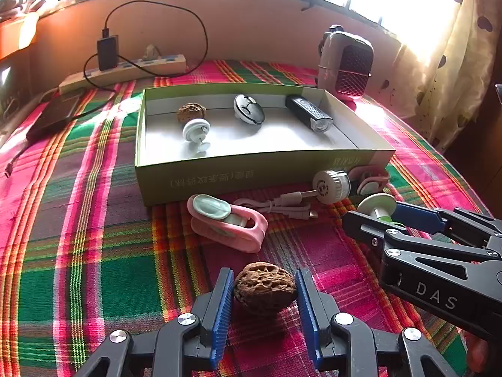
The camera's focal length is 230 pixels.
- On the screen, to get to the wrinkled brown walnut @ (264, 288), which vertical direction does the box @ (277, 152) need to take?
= down
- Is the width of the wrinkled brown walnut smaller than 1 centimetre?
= No.
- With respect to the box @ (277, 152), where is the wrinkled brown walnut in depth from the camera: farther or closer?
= closer
